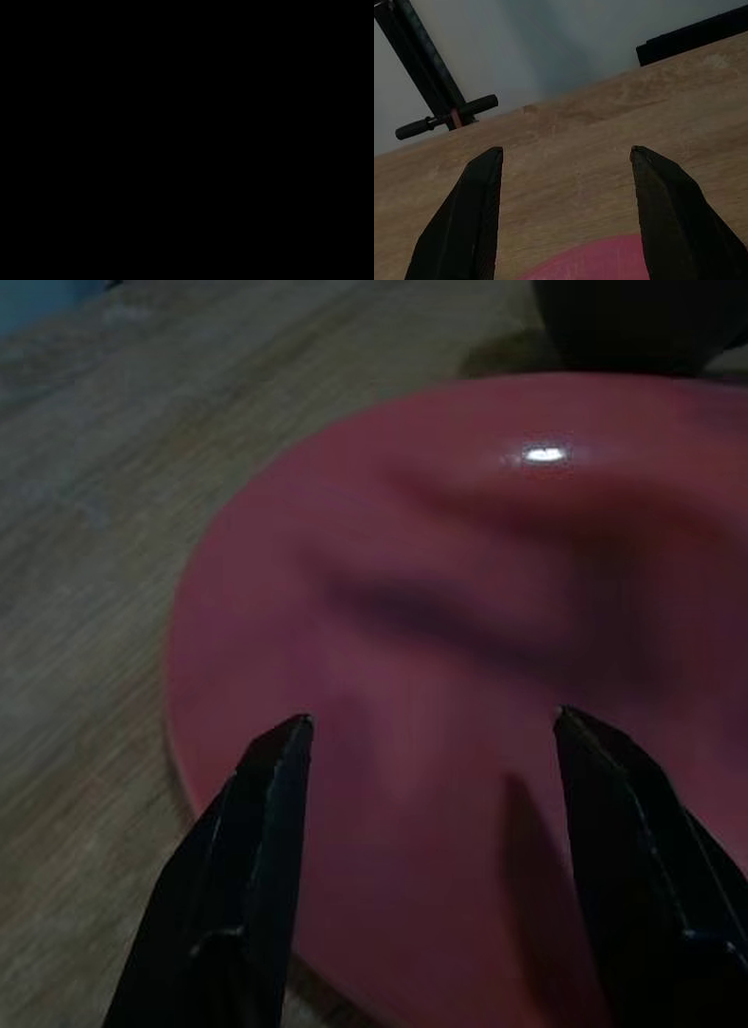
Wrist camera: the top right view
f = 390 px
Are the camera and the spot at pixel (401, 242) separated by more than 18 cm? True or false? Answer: true
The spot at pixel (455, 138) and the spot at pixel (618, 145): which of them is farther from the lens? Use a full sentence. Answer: Out of the spot at pixel (455, 138) and the spot at pixel (618, 145), the one further from the camera is the spot at pixel (455, 138).
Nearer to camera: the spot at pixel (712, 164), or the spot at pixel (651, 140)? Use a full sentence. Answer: The spot at pixel (712, 164) and the spot at pixel (651, 140) differ in depth, and the closer of them is the spot at pixel (712, 164).
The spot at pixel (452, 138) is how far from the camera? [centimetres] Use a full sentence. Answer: The photo places the spot at pixel (452, 138) at a depth of 45.4 cm.
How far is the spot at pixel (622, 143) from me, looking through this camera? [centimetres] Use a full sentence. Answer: In this image, the depth of the spot at pixel (622, 143) is roughly 31.1 cm.
